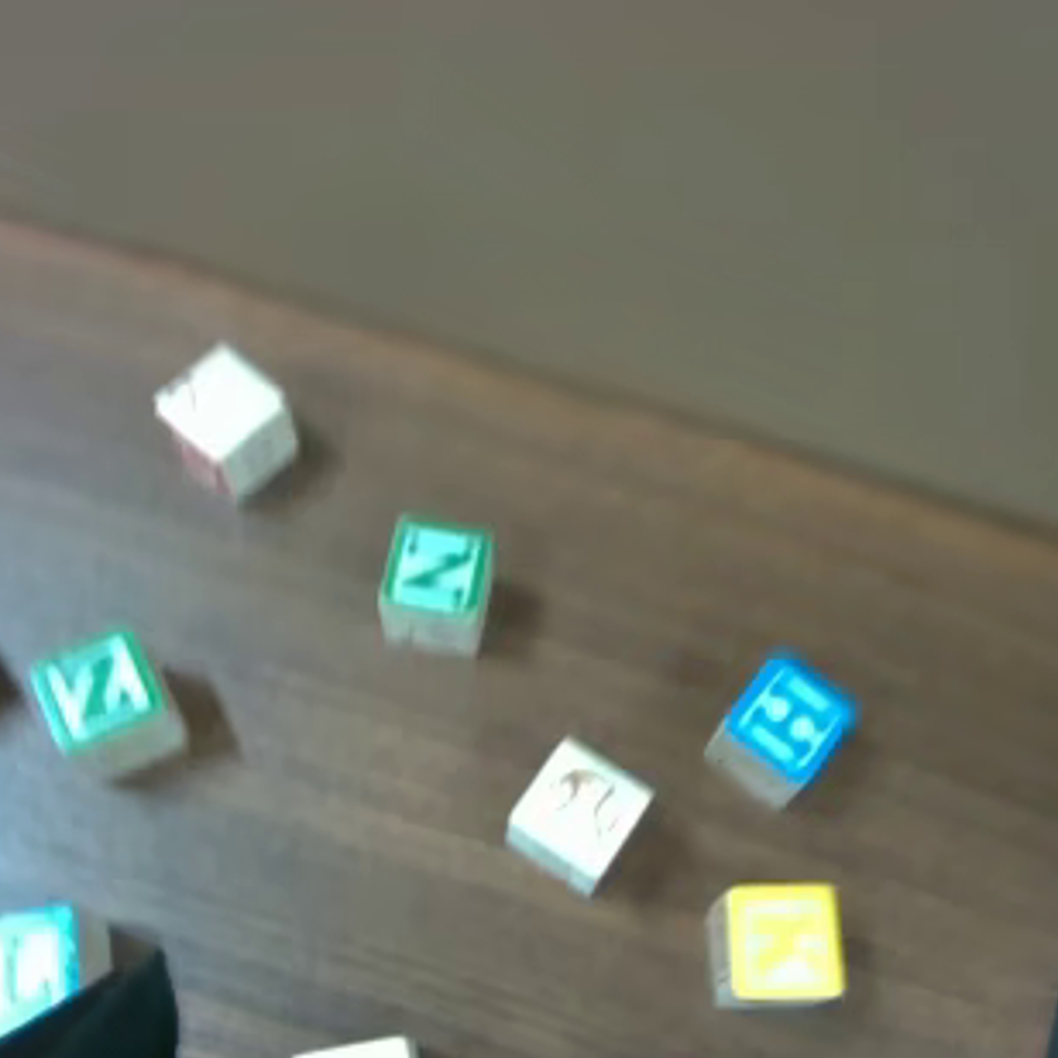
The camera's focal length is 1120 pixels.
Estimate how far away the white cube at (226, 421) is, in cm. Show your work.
Physical size ~ 4.1 cm
Opposite edges: (188, 373), (269, 475)
Apparent size = sqrt((269 - 188)**2 + (475 - 373)**2) = 130 px
Distance from the camera = focal length * physical size / apparent size = 1120 * 4.1 / 130 = 35.3 cm
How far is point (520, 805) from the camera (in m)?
0.313
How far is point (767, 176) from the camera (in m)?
0.306
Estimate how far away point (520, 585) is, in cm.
37.5
